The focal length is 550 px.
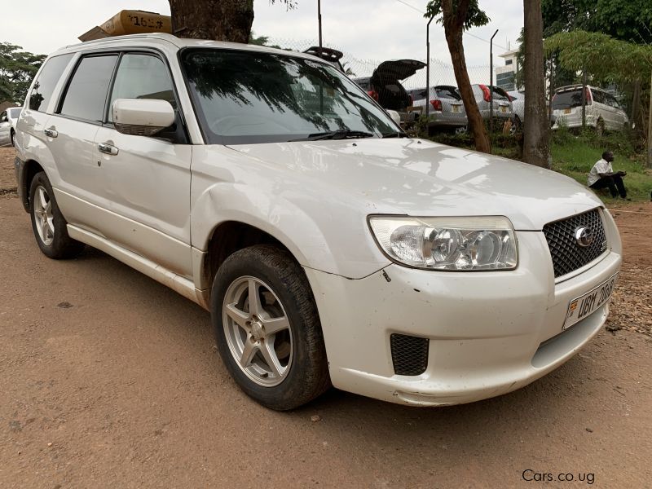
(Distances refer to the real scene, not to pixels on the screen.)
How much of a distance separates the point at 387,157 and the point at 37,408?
2.04 meters

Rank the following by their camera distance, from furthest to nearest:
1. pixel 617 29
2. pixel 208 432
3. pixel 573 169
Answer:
pixel 617 29, pixel 573 169, pixel 208 432

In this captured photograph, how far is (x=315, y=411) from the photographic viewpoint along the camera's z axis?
8.51 ft

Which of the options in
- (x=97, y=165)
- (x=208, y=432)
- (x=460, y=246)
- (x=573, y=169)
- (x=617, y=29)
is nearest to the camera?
(x=460, y=246)

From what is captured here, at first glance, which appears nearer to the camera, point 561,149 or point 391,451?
point 391,451

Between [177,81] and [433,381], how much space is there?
2143 mm

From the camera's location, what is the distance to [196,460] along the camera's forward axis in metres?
2.22

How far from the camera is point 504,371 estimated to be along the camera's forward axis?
210 centimetres

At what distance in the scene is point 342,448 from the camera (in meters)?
2.33

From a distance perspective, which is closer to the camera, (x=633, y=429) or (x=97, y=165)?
(x=633, y=429)

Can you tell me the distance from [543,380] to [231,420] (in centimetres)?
162

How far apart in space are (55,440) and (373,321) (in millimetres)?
1455

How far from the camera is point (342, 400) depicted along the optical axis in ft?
8.82

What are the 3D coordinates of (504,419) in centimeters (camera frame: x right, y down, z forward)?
(82, 81, 254)

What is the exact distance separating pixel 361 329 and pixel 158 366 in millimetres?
1415

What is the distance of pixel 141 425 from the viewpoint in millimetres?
2439

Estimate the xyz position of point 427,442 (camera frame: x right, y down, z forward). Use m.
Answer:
(0.44, 0.86, 2.38)

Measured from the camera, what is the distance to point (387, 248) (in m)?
2.01

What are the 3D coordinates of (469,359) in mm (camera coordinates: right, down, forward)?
(531, 425, 2039)

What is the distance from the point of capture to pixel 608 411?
2607 millimetres

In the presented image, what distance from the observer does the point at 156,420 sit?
8.15 ft

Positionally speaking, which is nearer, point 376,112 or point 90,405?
point 90,405

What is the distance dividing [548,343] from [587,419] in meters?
0.51
